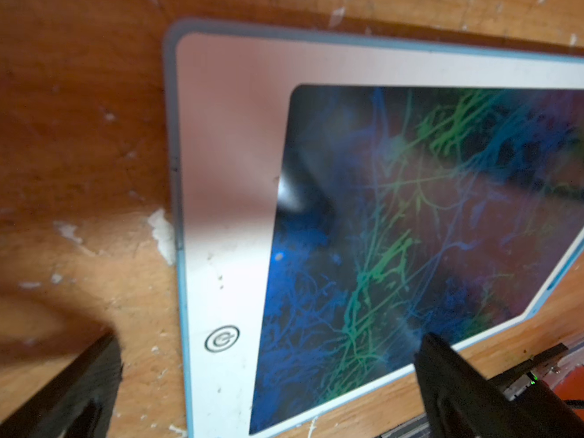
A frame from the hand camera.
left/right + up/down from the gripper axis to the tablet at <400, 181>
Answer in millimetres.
right: 49 millimetres and up: 40 millimetres

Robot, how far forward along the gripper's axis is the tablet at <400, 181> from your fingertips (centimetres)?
3.5 centimetres

